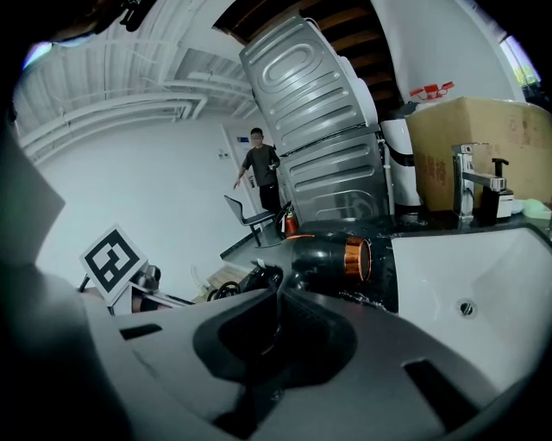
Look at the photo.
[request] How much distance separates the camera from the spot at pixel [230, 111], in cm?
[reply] 197.8
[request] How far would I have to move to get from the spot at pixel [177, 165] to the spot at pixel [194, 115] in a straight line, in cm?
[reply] 86.6
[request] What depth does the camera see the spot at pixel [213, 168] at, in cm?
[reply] 180.2
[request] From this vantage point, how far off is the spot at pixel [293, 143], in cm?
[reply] 60.7
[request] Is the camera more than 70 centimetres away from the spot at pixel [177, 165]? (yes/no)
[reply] yes
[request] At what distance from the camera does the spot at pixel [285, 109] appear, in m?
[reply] 0.540
